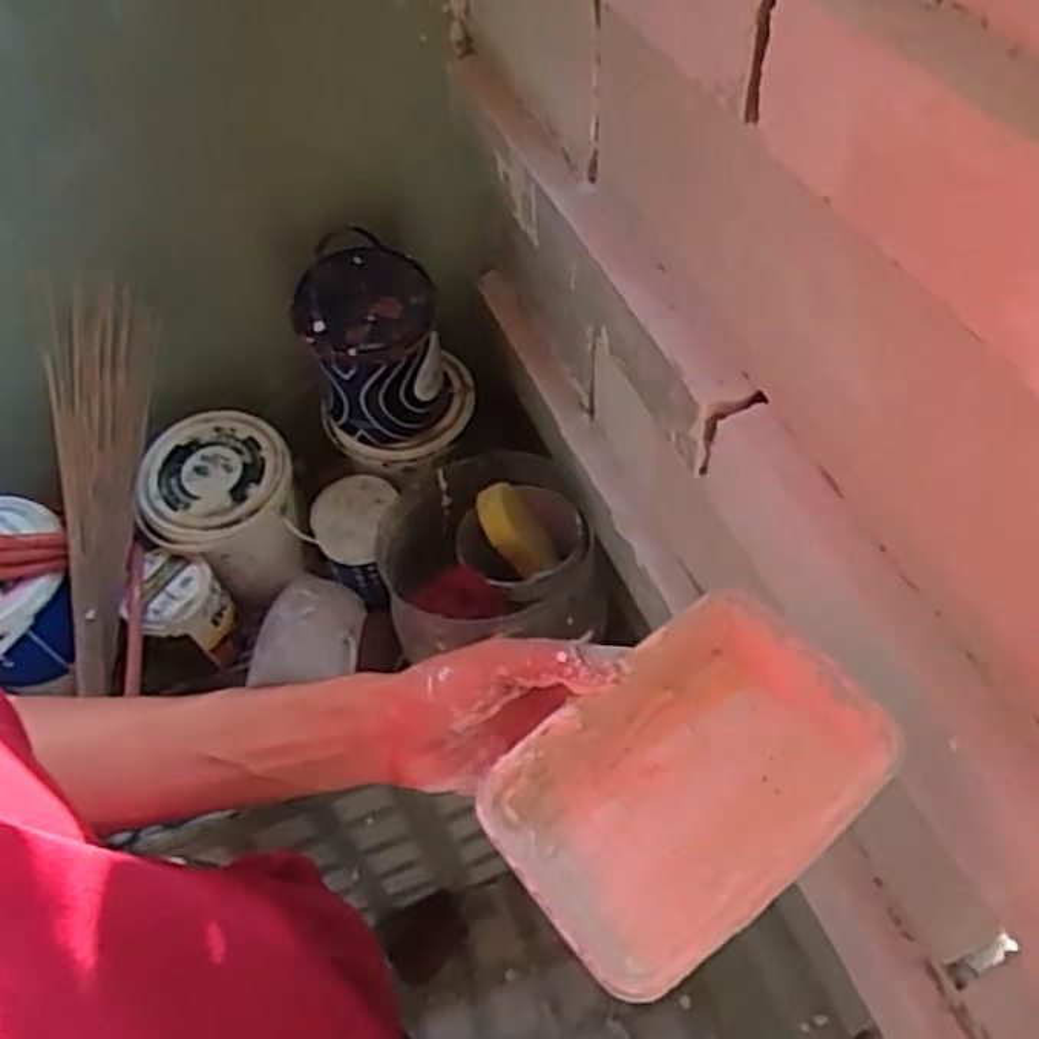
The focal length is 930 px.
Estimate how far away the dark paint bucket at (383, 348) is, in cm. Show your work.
Endpoints: (326, 234), (418, 464)
Physical span ≈ 28.1 cm
Apparent span = sqrt((418 - 326)^2 + (464 - 234)^2) = 248 px
Distance = focal length * physical span / apparent span = 930 * 28.1 / 248 = 105.4 cm
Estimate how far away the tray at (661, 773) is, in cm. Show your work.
Endpoints: (540, 910), (833, 660)
Physical span ≈ 17.4 cm
Apparent span = sqrt((833 - 540)^2 + (910 - 660)^2) = 385 px
Distance = focal length * physical span / apparent span = 930 * 17.4 / 385 = 42.0 cm
